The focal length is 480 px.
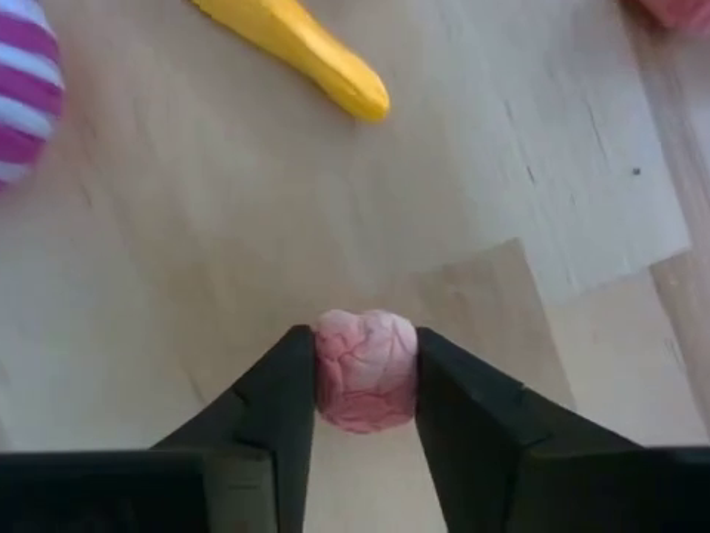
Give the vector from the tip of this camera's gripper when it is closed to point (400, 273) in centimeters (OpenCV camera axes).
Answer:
(0.7, -1.7, 1.3)

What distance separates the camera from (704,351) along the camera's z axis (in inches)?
5.27

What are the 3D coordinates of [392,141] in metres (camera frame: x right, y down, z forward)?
(0.009, -0.031, 0.120)

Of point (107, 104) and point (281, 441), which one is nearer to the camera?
point (281, 441)

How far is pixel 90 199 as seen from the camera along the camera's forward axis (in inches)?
4.39

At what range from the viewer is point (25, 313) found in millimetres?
111

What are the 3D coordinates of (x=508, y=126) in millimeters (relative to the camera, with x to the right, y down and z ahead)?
(38, -35, 123)

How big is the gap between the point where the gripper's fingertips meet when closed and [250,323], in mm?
32

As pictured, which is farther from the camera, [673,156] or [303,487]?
[673,156]

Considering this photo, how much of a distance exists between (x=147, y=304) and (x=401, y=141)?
0.244 feet

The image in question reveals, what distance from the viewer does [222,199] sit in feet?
0.38

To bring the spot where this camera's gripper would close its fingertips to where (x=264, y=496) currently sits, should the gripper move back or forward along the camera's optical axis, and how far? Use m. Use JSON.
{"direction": "back", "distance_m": 0.060}

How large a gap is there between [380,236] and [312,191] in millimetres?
20

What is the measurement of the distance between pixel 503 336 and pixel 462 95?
0.06m

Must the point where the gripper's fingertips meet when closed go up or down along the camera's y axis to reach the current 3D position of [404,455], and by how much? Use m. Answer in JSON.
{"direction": "down", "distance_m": 0.030}

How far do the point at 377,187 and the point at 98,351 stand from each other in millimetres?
80

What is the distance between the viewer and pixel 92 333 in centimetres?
11.4

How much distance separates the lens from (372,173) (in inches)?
4.71

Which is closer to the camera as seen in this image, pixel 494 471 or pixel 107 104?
pixel 494 471

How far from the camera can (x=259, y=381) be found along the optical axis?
7.5 cm

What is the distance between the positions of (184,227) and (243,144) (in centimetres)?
2.5

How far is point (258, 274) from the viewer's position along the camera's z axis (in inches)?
4.63

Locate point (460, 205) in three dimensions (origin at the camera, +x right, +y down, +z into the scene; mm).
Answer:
(26, -15, 123)

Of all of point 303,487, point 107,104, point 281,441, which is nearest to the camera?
point 281,441

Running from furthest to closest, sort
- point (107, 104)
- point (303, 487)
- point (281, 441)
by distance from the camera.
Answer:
point (107, 104) > point (303, 487) > point (281, 441)

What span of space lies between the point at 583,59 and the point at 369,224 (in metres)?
0.07

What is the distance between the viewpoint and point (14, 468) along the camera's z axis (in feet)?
0.10
